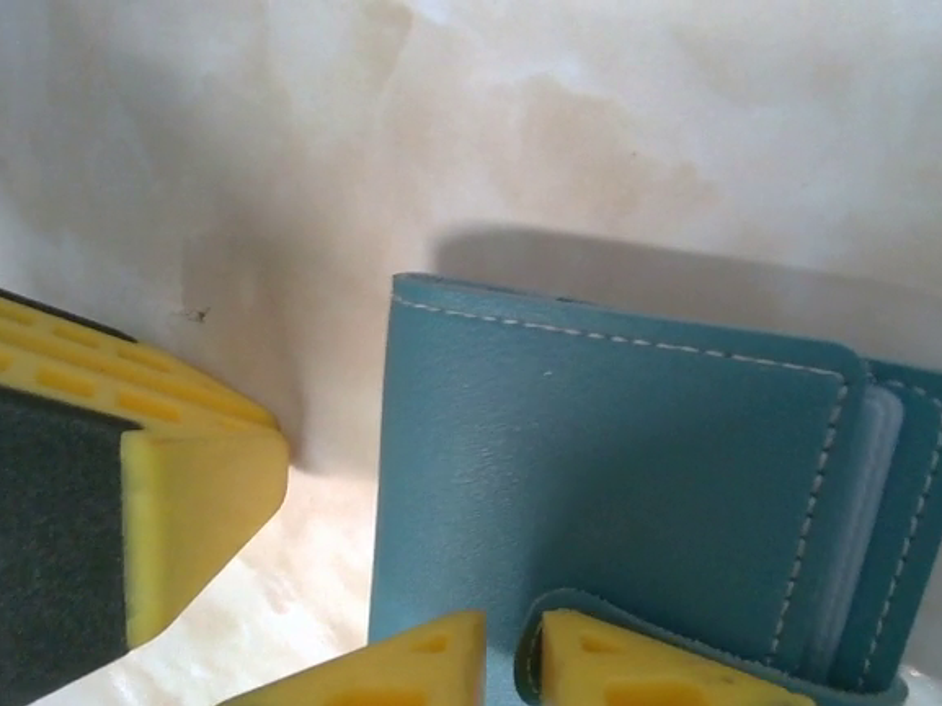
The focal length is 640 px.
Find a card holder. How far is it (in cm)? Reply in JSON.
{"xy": [725, 482], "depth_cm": 7.9}
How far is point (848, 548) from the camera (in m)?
0.07
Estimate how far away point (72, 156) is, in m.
0.14
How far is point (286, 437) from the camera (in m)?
0.13
